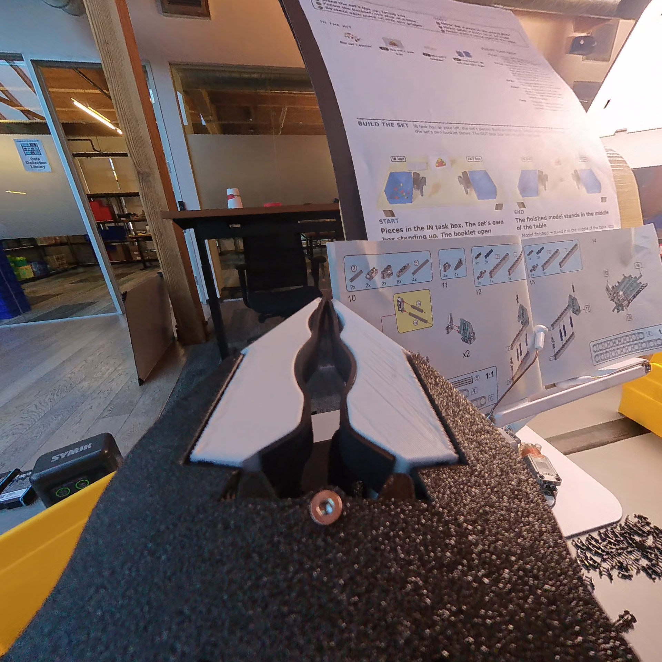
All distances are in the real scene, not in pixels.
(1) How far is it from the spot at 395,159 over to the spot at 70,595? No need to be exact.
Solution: about 26cm
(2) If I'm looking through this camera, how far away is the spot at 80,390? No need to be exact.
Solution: about 181cm
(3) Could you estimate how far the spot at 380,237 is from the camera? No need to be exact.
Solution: about 20cm
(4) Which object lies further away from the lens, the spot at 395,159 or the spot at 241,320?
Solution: the spot at 241,320
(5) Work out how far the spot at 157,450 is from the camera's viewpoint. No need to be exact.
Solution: about 7cm
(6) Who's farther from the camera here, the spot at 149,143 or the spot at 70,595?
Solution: the spot at 149,143
